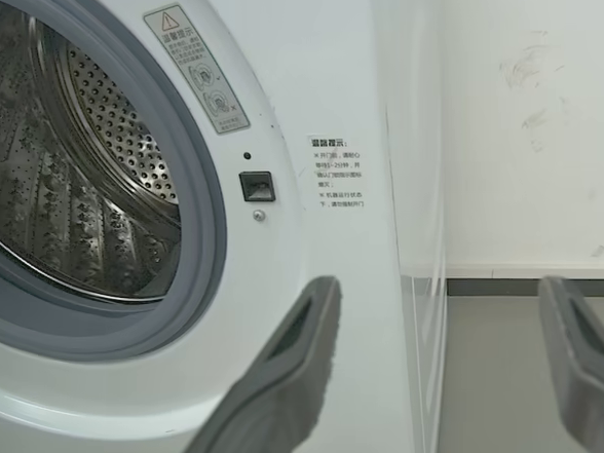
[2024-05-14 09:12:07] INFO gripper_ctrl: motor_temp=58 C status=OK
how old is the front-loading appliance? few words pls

Can't tell from the photo.

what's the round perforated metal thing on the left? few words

A washing machine drum.

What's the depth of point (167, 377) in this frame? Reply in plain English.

Depth: 50.4 centimetres.

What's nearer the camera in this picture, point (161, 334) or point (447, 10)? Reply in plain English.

Point (161, 334) sits closer.

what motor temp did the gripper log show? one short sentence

The log shows a motor temp of 58 C.

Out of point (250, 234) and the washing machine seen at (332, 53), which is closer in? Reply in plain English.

It looks like the washing machine seen at (332, 53) is nearer.

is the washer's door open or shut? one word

Open

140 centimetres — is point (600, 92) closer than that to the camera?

Yes

